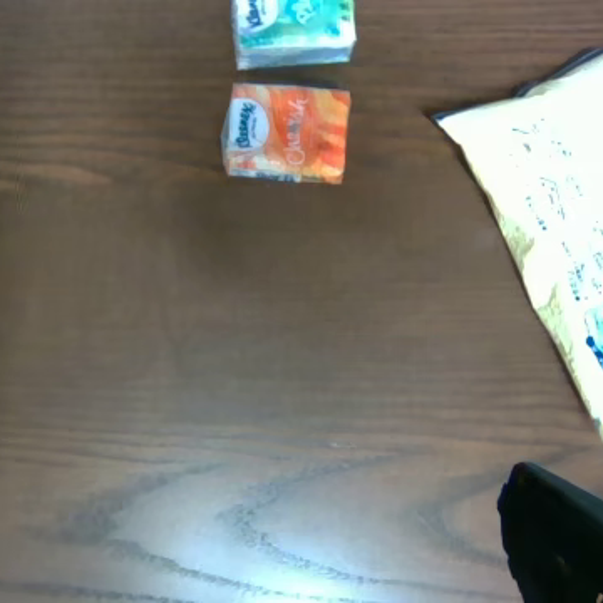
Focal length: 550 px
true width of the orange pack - 2.8 in.
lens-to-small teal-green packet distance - 13.1 in.
